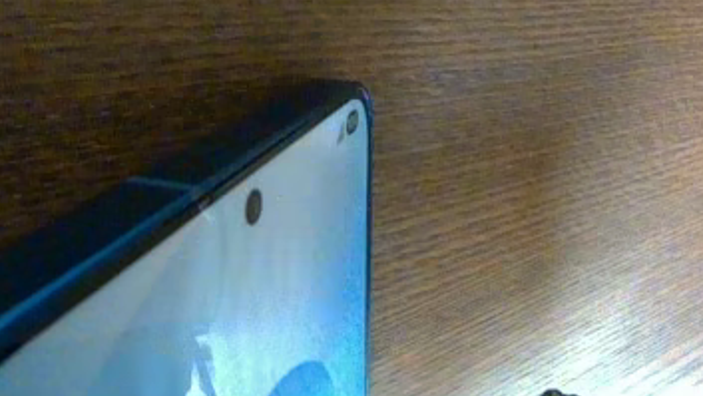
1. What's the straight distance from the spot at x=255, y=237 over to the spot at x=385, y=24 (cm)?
Looks like 4.2 cm.
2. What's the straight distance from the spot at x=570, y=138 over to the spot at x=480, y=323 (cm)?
Looks like 4.4 cm.
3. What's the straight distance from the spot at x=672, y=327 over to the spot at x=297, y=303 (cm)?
Looks like 16.3 cm.
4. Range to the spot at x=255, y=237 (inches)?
3.0 in, roughly.
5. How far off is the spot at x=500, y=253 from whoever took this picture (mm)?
It's roughly 135 mm from the lens.
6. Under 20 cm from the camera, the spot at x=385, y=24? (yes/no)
Yes
